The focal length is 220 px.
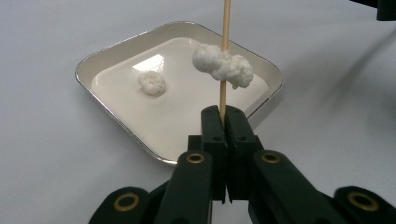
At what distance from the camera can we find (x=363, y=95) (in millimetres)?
224

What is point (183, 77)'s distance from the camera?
218 mm

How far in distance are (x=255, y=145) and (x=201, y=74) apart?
15.4 cm

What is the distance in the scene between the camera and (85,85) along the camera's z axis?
176 millimetres

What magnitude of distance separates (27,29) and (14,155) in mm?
184

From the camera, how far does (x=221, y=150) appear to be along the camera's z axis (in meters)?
0.080

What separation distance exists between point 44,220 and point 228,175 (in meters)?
0.117

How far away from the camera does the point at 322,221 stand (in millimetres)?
47

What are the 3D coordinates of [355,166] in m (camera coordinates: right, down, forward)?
(0.122, 0.042, 0.167)

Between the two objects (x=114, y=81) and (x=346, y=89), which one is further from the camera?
(x=346, y=89)

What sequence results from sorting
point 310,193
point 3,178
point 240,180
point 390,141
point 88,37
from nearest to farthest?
1. point 310,193
2. point 240,180
3. point 3,178
4. point 390,141
5. point 88,37

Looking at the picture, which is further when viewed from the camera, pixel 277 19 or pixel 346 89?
pixel 277 19

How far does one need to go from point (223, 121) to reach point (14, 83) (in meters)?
0.208

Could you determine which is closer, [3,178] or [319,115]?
[3,178]

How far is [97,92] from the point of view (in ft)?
0.643

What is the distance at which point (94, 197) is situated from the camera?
13.8 centimetres

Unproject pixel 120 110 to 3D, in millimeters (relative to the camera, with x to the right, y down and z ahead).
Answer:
(-66, -1, 184)

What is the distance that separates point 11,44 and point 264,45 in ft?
0.959

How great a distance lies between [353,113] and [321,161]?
0.074 m

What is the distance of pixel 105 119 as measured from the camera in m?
0.179

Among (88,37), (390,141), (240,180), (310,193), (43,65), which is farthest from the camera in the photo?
(88,37)

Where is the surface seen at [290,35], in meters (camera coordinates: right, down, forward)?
(0.127, -0.105, 0.297)

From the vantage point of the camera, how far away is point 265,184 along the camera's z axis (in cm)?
6.1
